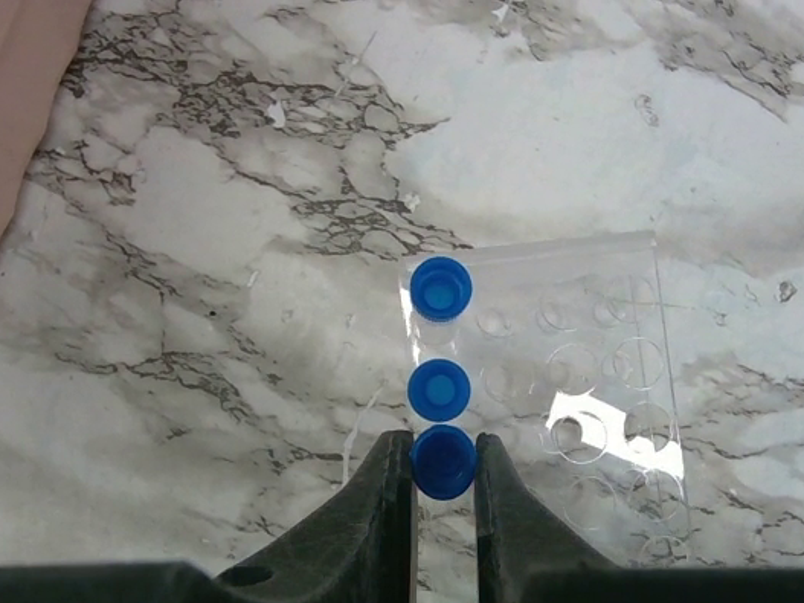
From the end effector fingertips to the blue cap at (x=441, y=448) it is 18 mm.
